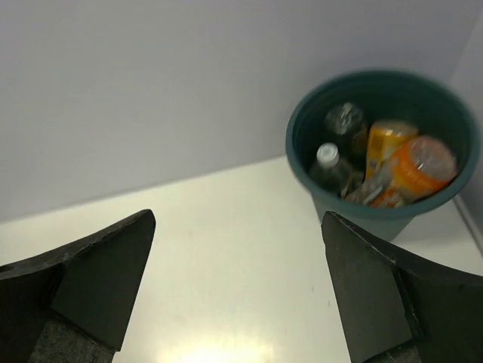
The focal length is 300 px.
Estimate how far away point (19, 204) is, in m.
0.731
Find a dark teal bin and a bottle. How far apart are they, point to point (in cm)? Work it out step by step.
Dark teal bin: pixel (410, 97), depth: about 42.5 cm
Bottle: pixel (333, 173), depth: about 45.4 cm
Gap in the image plane: about 15.1 cm
Depth gap = 45.4 - 42.5 = 2.9 cm
Distance = sqrt(gap in the image plane^2 + depth gap^2) = sqrt(15.1^2 + 2.9^2) = 15.4 cm
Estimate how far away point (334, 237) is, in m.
0.126
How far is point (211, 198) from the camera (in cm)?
67.5
